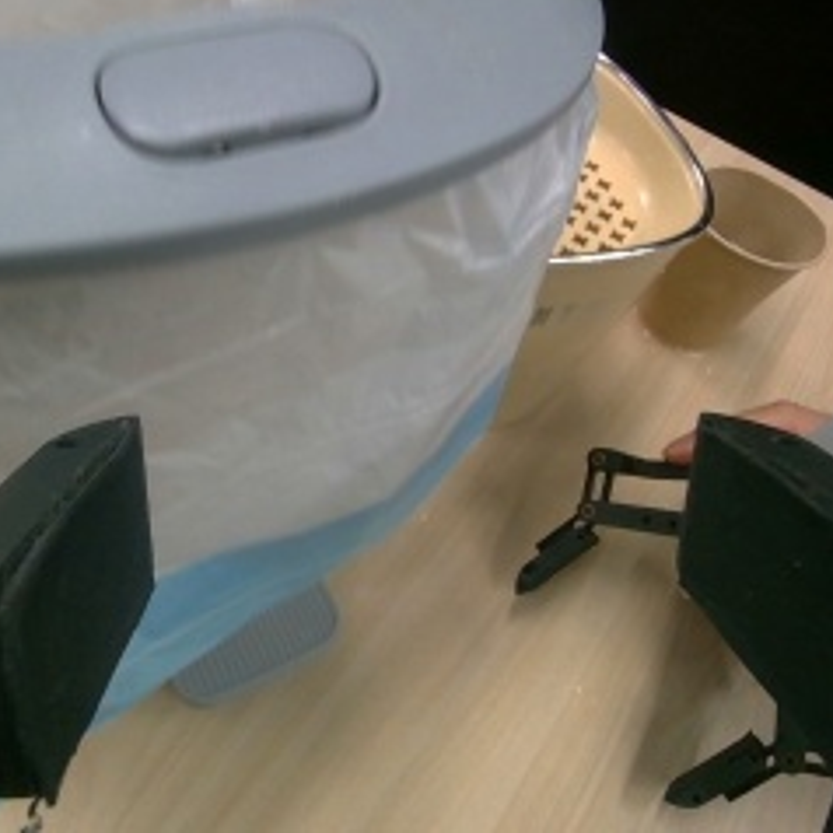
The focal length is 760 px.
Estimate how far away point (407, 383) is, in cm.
14.7
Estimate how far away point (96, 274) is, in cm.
10.1
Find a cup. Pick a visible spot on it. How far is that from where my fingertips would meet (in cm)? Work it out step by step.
Where the fingertips would meet: pixel (407, 463), depth ≈ 11.4 cm
Cup: pixel (701, 313), depth ≈ 40.6 cm
Ahead = object depth - fingertip depth = 40.6 - 11.4 = 29.2 cm
Right of the fingertips ≈ 18.3 cm
Down from the fingertips ≈ -6.1 cm
Distance = √(ahead² + right² + down²) = √(29.2² + 18.3² + (-6.1)²) = 35.0 cm
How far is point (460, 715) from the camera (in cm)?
31.0
